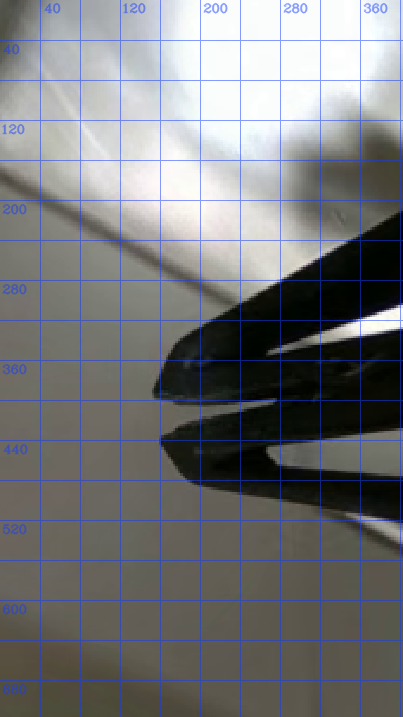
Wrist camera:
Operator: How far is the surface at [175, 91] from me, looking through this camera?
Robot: 891 millimeters
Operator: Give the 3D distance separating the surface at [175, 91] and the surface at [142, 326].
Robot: 328 millimeters
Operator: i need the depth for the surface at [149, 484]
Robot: 437 millimeters
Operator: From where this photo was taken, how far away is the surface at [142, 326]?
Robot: 662 millimeters
